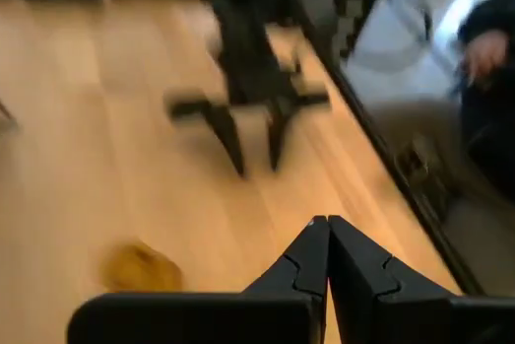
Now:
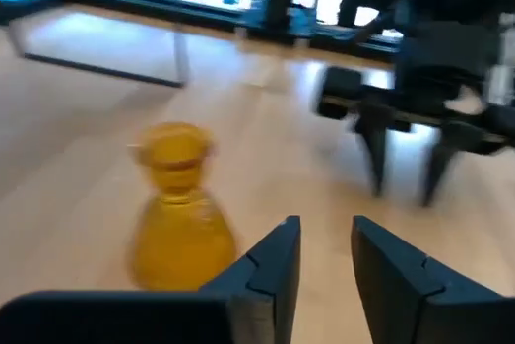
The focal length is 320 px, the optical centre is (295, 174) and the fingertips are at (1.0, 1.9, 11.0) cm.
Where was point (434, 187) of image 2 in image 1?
[278, 153]
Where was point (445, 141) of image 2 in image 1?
[273, 117]
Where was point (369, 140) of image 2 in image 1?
[224, 142]
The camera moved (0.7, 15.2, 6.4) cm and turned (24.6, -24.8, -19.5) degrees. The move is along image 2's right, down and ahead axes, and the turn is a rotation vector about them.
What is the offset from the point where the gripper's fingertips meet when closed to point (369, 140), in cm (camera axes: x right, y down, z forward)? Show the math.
In image 1: (224, 142)
Lens distortion: small
Without the rotation = (224, 142) rotated by (-24.6, 24.8, 19.5) degrees = (355, 284)
Shift in y = 284 − 140 = 144 px
Pixels from centre = 284 − 174 = 110 px
Depth = (focal length × move down − pixels from centre × move ahead) ÷ shift = (320 × 15.2 − 110 × 6.4) ÷ 144 = (4864 − 704) ÷ 144 = 4160 ÷ 144 = 28.9 cm
Right of the camera = (x − centre x) × depth ÷ focal length = (369 − 295) × 28.9 ÷ 320 = 6.7 cm
Down from the camera = (y − centre y) × depth ÷ focal length = (140 − 174) × 28.9 ÷ 320 = -3.1 cm
Offset = (right, down, depth) − fingertips = (6.7, -3.1, 28.9) − (1.0, 1.9, 11.0) = (5.7, -5.0, 17.9) cm
Between the fingers? no
